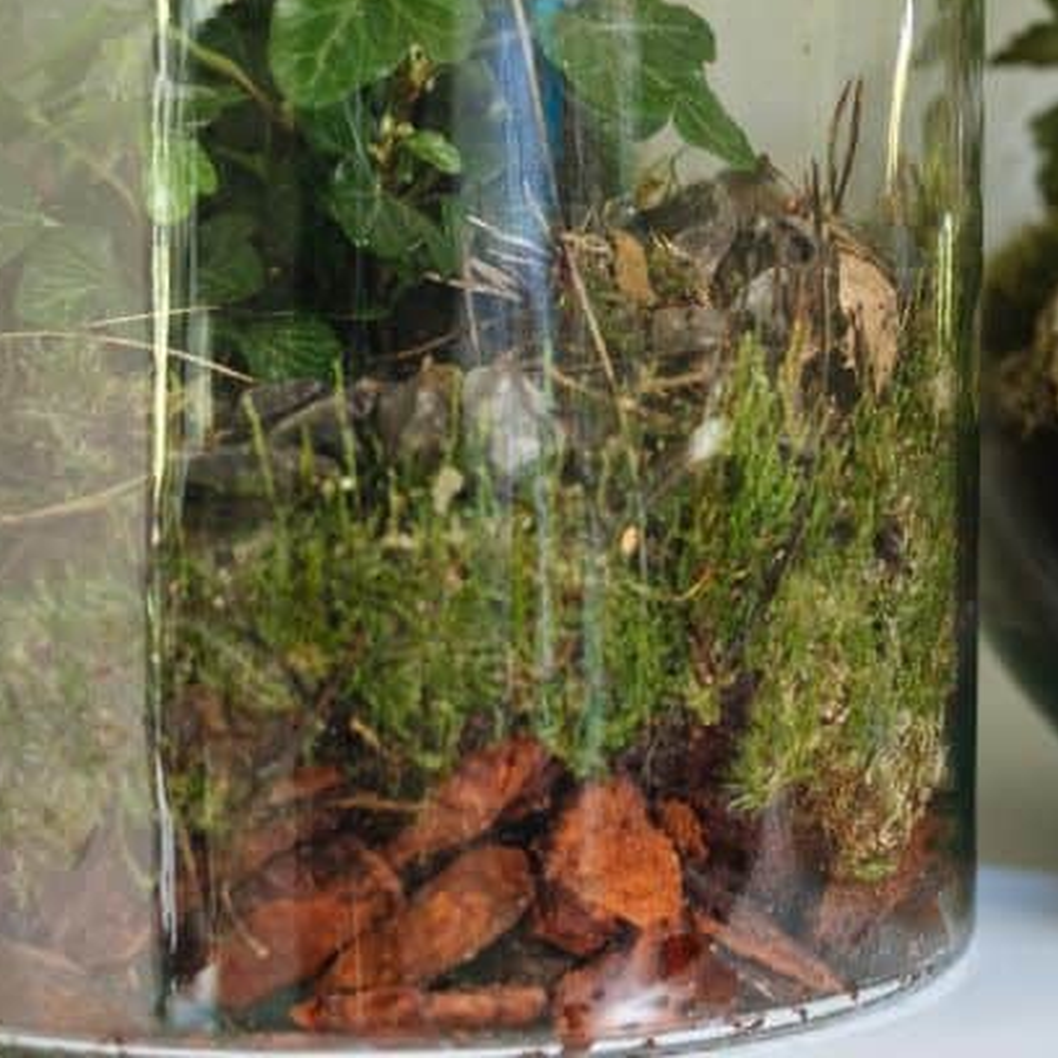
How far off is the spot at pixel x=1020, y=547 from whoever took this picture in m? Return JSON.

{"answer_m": 1.051}

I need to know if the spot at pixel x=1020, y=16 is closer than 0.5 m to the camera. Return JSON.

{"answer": false}

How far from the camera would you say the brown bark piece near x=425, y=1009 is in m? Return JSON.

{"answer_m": 0.911}

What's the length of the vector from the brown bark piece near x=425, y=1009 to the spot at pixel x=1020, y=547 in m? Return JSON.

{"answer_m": 0.185}

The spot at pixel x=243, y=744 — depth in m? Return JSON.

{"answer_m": 0.909}

